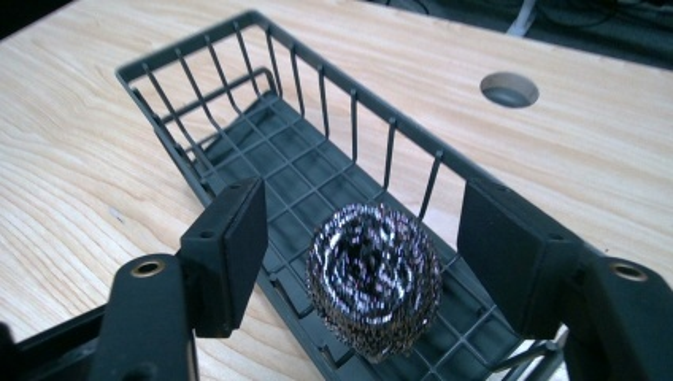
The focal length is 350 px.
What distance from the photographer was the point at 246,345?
19.8cm

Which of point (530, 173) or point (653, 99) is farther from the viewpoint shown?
point (653, 99)

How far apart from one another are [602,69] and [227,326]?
387mm

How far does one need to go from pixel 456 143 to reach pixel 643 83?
18.3 cm

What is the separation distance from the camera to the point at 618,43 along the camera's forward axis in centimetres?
135.3

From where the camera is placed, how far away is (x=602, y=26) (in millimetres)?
1416

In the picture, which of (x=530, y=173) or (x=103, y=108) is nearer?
(x=530, y=173)

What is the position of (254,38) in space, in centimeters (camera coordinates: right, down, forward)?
(-8.9, -16.9, 37.9)

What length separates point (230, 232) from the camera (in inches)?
3.00

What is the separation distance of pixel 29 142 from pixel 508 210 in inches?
15.50

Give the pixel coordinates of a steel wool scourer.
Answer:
[373,275]

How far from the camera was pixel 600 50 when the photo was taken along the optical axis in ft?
4.381

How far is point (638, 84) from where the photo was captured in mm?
299

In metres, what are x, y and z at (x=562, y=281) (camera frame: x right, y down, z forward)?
(0.047, 0.019, 0.071)

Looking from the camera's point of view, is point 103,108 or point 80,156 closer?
point 80,156

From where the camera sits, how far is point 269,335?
0.200m

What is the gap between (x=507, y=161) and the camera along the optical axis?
0.858 ft

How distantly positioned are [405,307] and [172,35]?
0.412 metres

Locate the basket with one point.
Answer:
(238, 75)
